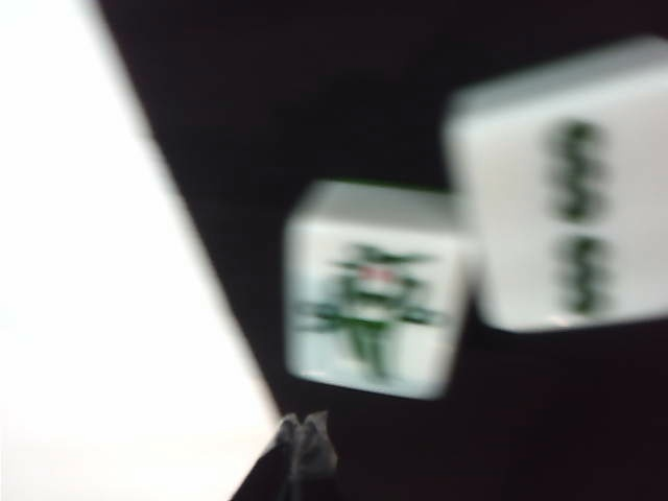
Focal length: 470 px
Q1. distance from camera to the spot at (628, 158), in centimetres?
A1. 6.8 centimetres

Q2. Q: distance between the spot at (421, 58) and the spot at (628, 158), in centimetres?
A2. 4.0 centimetres

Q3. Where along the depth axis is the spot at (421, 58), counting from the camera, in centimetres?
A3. 8.8 centimetres

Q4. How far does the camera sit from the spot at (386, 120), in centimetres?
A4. 9.5 centimetres

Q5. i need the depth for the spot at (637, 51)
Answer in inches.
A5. 3.0 inches

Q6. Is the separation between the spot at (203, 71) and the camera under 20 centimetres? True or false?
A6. true

